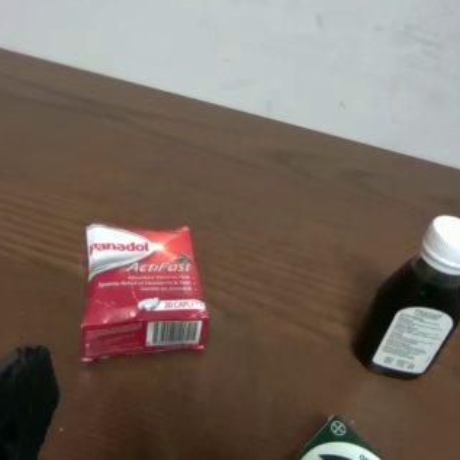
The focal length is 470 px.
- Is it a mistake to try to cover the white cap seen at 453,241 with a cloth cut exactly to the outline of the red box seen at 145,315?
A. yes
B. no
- B. no
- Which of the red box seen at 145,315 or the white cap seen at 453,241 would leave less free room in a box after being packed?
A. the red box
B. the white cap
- A. the red box
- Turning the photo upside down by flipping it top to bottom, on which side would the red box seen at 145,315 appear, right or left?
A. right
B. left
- B. left
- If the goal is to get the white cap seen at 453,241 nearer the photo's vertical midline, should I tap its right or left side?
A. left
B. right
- B. right
